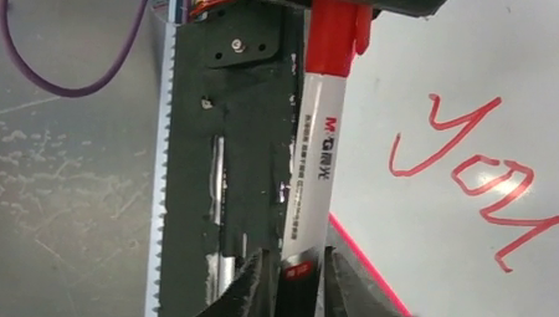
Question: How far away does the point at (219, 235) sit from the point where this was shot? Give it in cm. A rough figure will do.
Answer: 42 cm

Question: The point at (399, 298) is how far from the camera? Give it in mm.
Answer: 320 mm

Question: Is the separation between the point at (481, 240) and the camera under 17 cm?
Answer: no

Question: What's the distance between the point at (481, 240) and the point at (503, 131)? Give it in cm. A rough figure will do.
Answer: 6 cm

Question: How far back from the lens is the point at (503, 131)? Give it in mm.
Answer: 243 mm

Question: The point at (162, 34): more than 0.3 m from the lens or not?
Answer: yes

